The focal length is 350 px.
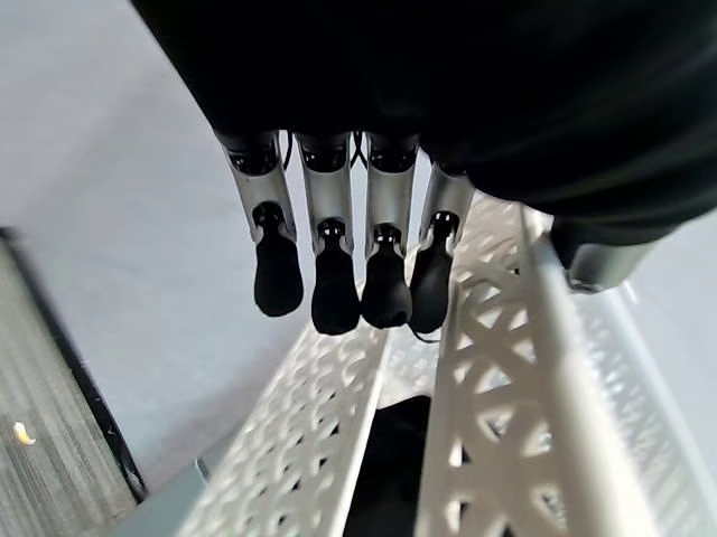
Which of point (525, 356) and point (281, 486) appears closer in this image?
point (525, 356)

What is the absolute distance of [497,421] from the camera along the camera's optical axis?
0.325ft

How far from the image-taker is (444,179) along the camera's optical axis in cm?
9.8

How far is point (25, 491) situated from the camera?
2.086 ft

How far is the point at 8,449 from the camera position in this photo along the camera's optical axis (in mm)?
648

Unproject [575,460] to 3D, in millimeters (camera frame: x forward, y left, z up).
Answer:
(72, -43, -36)

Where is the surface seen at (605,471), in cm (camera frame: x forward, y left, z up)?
(6.9, -4.7, -3.6)

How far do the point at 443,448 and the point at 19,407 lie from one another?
0.96m

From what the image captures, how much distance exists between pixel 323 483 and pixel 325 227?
11.0 centimetres

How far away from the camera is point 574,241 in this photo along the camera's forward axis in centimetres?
8.0

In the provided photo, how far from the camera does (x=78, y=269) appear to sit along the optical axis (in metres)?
0.88

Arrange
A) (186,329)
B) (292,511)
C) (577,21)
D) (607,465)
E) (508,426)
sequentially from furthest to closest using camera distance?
(186,329), (292,511), (508,426), (607,465), (577,21)

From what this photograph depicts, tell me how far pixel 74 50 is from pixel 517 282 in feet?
3.76

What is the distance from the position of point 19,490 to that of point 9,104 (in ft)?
2.77

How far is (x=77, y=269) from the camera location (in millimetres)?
884

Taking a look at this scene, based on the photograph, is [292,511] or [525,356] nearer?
[525,356]

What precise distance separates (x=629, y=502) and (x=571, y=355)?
33 mm

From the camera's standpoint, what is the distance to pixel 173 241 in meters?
0.87

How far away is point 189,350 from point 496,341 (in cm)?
84.5

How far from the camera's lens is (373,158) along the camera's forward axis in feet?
0.33

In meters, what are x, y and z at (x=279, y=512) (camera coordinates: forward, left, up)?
(0.149, 0.037, -0.095)

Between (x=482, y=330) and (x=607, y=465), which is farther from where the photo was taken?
(x=482, y=330)

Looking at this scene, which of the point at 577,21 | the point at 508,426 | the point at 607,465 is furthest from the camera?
the point at 508,426
